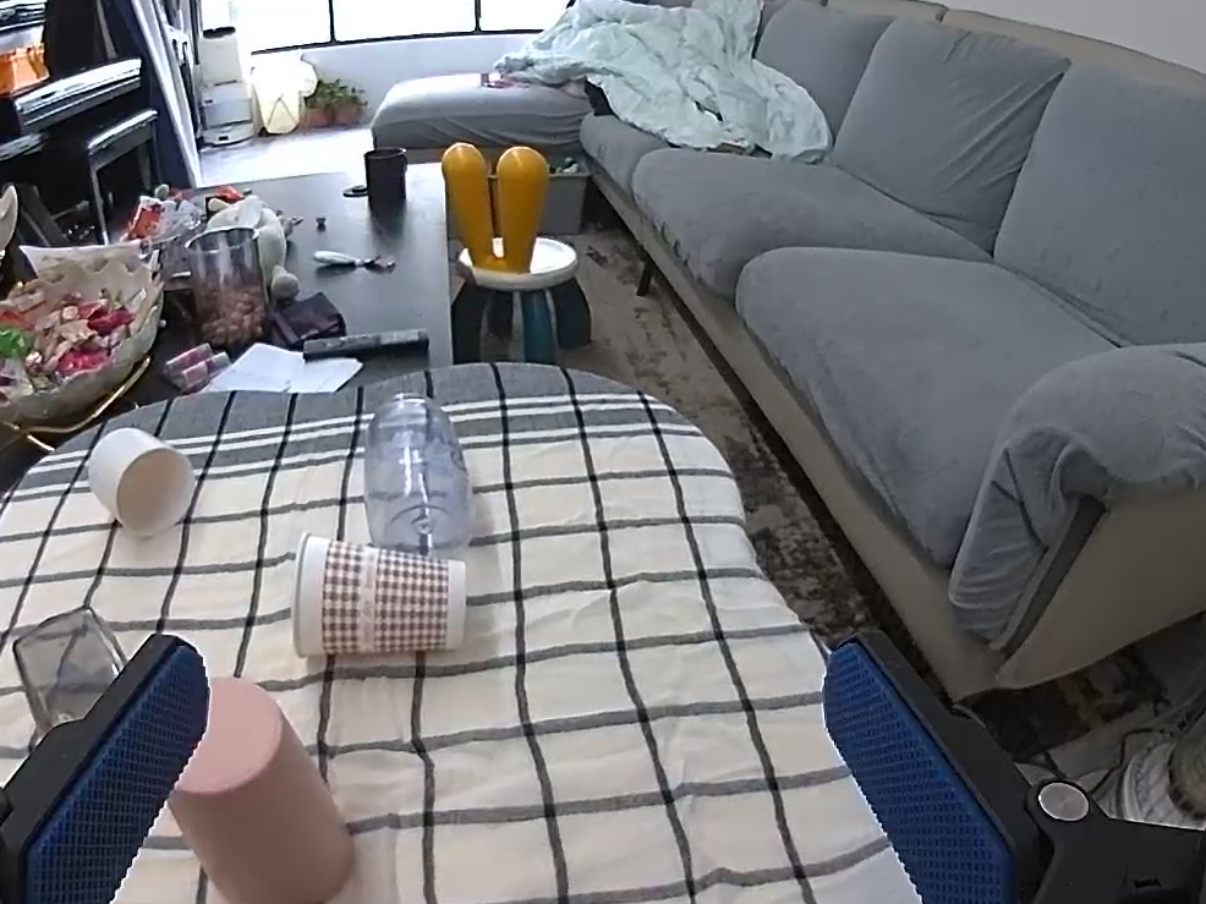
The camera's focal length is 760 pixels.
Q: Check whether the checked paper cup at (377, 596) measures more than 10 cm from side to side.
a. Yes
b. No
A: b
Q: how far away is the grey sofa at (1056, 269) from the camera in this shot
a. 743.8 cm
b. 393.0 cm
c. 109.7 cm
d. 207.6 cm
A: c
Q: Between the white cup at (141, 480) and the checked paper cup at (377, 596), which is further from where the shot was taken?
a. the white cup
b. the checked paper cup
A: a
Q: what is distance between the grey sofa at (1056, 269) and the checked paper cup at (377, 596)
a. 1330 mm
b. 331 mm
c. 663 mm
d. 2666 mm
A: a
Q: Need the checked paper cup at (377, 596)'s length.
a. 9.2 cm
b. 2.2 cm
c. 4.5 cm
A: a
